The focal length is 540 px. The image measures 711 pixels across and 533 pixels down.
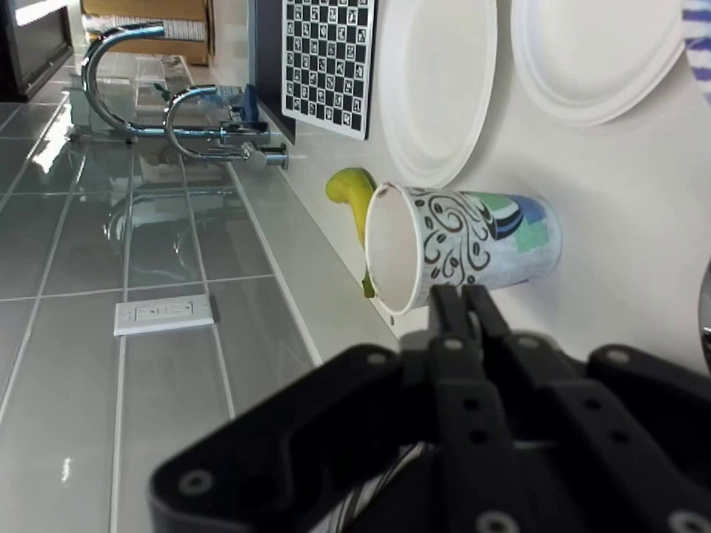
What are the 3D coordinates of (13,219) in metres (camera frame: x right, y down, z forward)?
(-0.563, -0.078, 0.900)

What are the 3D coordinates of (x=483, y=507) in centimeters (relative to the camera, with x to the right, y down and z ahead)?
(1.7, 3.2, 7.1)

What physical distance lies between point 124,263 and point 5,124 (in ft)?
2.962

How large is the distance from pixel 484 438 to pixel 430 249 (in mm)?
235

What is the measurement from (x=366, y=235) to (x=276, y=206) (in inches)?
25.42

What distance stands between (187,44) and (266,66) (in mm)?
1142

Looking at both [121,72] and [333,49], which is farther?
[121,72]

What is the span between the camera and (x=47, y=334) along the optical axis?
633 millimetres

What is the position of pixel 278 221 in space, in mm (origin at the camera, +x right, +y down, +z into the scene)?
(-134, -78, 948)

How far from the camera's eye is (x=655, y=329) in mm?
300

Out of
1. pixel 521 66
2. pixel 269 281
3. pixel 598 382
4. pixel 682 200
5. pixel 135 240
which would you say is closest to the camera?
pixel 598 382

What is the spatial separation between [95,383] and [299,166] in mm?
576

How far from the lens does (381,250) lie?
0.391 meters

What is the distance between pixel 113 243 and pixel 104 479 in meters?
0.477

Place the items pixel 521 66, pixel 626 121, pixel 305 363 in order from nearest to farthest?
pixel 626 121
pixel 521 66
pixel 305 363

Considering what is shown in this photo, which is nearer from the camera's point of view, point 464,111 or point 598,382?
point 598,382

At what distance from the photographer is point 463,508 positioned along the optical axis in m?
0.071

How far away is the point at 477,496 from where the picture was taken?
7.3 centimetres

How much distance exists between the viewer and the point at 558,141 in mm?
359

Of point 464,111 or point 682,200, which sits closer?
point 682,200

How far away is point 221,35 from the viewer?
74.83 inches

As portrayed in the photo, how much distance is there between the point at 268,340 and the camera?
0.642 meters

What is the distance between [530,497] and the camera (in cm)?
7.6
